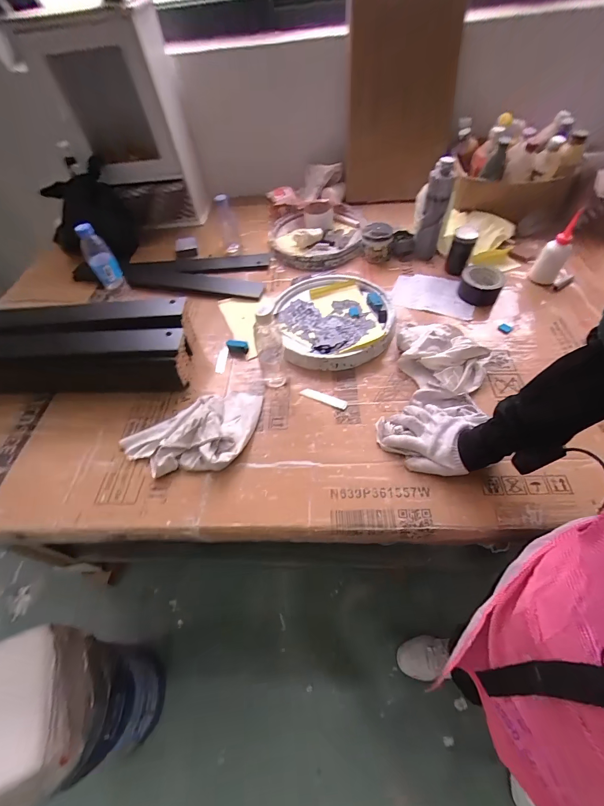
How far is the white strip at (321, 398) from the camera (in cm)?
70.9
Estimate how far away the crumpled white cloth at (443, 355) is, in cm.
71.4
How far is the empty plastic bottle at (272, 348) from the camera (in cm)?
67.8
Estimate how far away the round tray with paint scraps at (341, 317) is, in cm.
82.8
